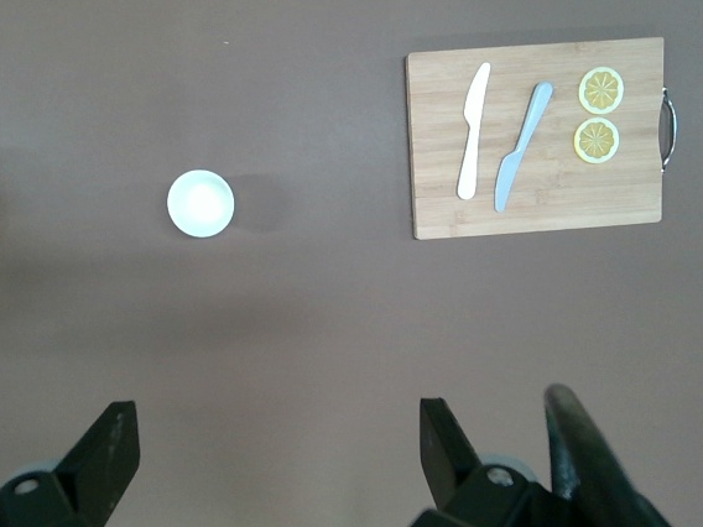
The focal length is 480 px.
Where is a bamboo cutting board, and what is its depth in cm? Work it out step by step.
Position in the image: (561, 192)
Edge pixels: (410, 146), (657, 131)
Size in the image = √((657 - 410)² + (146 - 131)²) = 247 px
Physical size ≈ 32.7 cm
Depth = focal length × physical size / size in the image = 480 × 32.7 / 247 = 63.5 cm
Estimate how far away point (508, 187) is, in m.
0.62
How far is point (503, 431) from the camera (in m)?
0.67
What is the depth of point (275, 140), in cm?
62.4
